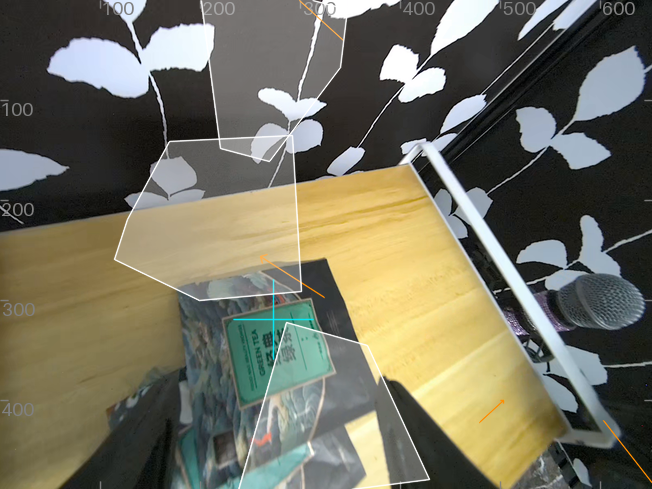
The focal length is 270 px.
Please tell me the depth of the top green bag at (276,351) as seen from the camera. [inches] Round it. 5
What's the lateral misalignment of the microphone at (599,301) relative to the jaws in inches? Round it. 12 right
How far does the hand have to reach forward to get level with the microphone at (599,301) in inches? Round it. 6
